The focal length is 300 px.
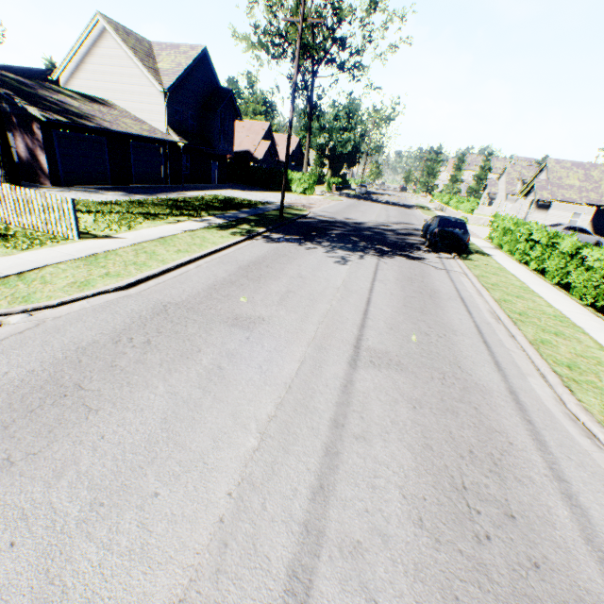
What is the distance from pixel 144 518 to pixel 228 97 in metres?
35.7

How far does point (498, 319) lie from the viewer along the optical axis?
322 inches

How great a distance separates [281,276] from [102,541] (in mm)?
7007

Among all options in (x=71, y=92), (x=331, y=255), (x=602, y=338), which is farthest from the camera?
(x=71, y=92)

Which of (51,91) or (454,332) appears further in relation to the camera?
(51,91)

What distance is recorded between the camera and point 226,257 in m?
9.93

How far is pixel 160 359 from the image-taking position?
4.68m

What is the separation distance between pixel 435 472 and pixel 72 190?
21920 millimetres

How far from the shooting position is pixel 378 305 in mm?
7898

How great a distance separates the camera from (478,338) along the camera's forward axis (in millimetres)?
6934

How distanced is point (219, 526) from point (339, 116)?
199 feet

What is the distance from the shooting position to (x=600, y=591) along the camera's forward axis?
103 inches

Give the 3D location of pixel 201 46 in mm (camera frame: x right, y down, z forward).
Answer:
(-8705, -22110, 26156)

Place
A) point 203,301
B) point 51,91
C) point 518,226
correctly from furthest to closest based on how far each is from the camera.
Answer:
point 51,91, point 518,226, point 203,301

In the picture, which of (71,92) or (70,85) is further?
(70,85)

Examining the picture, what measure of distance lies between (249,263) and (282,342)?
182 inches

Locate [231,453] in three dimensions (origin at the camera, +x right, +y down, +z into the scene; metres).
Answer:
(-0.78, 1.69, 3.37)

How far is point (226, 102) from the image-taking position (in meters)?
29.9

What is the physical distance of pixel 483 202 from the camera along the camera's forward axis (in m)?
57.7

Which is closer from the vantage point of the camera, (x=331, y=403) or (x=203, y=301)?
(x=331, y=403)

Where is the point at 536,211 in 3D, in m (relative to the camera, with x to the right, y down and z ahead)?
(26.60, -10.22, 34.25)

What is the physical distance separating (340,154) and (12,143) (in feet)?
146

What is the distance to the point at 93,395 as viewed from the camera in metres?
3.84
